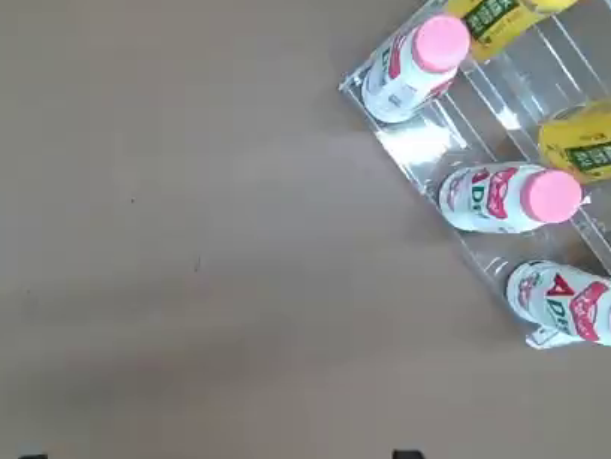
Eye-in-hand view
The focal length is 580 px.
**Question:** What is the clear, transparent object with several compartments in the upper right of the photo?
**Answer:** A clear plastic rack

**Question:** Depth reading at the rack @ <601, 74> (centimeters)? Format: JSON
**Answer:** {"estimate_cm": 58.5}

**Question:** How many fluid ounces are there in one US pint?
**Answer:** 16 fluid ounces

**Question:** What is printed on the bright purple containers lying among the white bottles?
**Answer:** The containers are yellow, not purple.

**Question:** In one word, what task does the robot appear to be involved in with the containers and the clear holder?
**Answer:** Organizing

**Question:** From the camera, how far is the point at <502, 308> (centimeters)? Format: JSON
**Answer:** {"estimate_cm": 63.9}

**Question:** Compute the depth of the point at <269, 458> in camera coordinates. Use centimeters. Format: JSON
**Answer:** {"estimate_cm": 63.5}

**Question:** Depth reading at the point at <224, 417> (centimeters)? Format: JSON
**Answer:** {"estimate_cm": 63.1}

